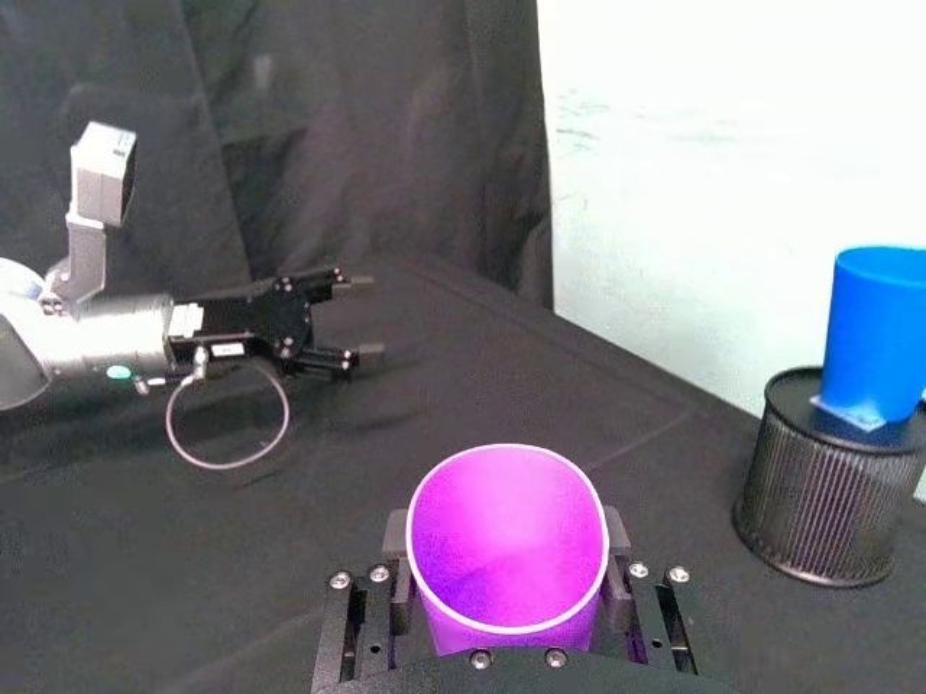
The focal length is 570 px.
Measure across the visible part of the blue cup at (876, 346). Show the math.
Actual size ≈ 10.1 cm
Edge pixels: (865, 429), (890, 246)
Size in pixels = sqrt((890 - 865)^2 + (429 - 246)^2) = 185 px
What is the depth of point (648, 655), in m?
0.121
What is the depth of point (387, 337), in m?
0.642
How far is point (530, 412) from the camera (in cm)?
49.7
